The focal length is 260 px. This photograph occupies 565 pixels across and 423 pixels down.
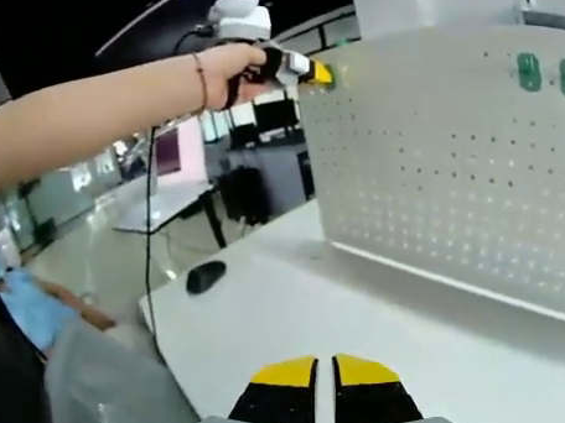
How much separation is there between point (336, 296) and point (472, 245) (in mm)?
224

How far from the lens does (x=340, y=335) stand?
319mm

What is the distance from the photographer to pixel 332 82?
1.234ft

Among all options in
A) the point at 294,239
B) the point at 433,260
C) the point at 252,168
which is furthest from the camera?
the point at 252,168

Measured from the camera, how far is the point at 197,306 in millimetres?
458

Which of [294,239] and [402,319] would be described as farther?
[294,239]

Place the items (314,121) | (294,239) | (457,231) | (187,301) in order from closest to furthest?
(457,231) → (314,121) → (187,301) → (294,239)

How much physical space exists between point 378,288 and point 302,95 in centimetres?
35.6

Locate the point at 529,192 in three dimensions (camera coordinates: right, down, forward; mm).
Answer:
(280, -31, 202)

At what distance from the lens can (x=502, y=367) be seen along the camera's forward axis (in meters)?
0.180

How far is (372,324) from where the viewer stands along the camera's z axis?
32.0cm

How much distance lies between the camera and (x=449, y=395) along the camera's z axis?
0.609 feet

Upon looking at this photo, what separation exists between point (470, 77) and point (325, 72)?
0.203 m

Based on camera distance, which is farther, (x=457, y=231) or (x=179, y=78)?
(x=457, y=231)

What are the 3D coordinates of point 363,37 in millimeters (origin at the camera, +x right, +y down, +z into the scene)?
(773, -1897, 2273)

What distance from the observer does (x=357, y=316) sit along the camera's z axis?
0.344 m

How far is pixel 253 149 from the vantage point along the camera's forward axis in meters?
2.680

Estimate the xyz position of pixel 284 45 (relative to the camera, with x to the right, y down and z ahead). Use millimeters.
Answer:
(-85, -2993, 4041)

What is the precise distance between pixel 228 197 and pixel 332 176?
2.598 metres

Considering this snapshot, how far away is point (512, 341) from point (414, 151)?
292 millimetres

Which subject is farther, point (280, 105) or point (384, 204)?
point (280, 105)

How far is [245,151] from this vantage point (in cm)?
276.3

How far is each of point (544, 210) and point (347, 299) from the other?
1.027 ft
